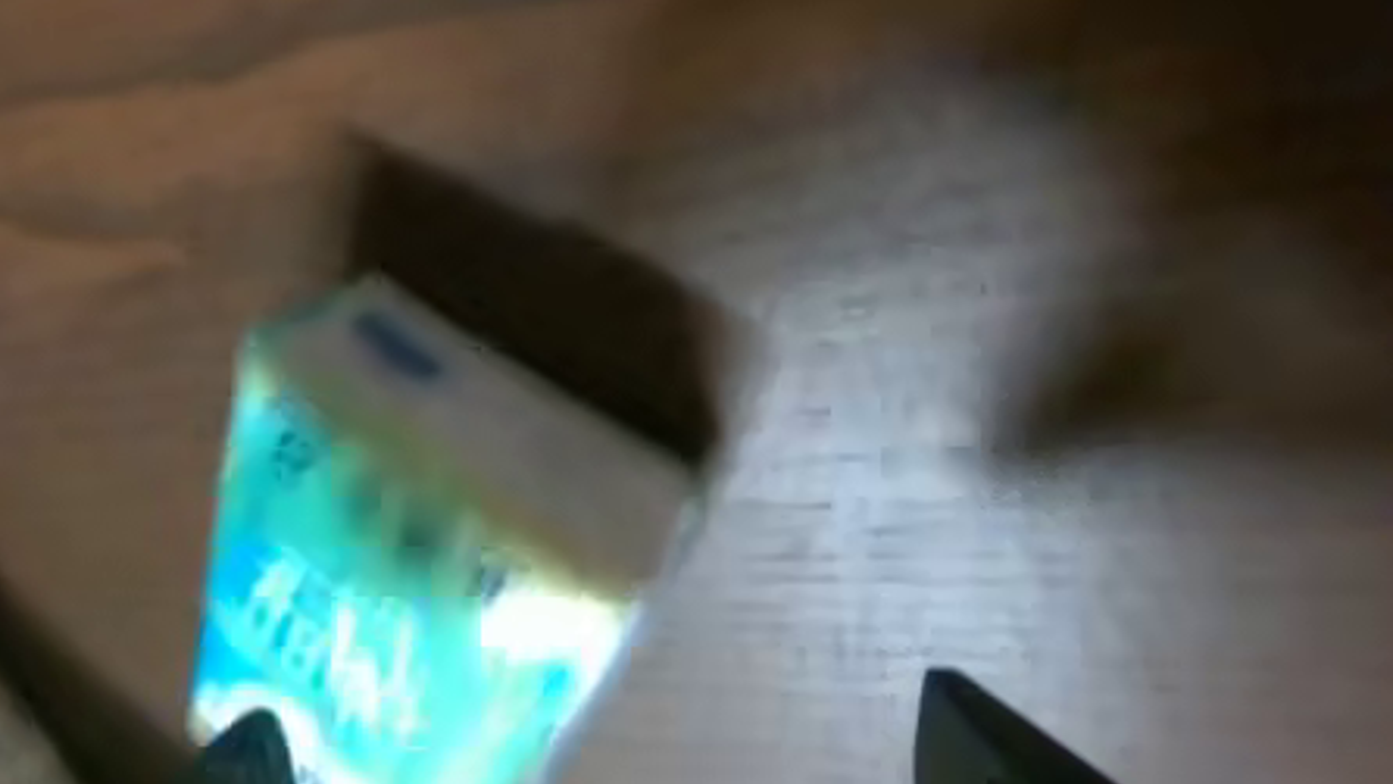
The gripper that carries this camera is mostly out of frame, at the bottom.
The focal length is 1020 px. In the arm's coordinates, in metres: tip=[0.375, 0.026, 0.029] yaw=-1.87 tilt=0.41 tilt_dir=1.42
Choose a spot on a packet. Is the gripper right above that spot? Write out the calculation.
Packet: pixel (451, 520)
Going straight down, the gripper lands at: (702, 539)
Gap right in the image ≈ -0.018 m
Gap up in the image ≈ 0.017 m
Image right, in the arm's axes = (cos(yaw), sin(yaw)) = (cos(-1.87), sin(-1.87)) = (-0.295, -0.956)
Image up, in the arm's axes = (-sin(yaw), cos(yaw)) = (0.956, -0.295)
Move = gap right × image right + gap up × image up = -0.018 × (-0.295, -0.956) + 0.017 × (0.956, -0.295) = (0.022, 0.012) m
Target = tip + move = (0.375, 0.026) + (0.022, 0.012) = (0.397, 0.038) m
Length of the move = √(0.022² + 0.012²) = 0.025 m
Lined up (within 0.02 m)? 0.025 ≥ 0.02, so no
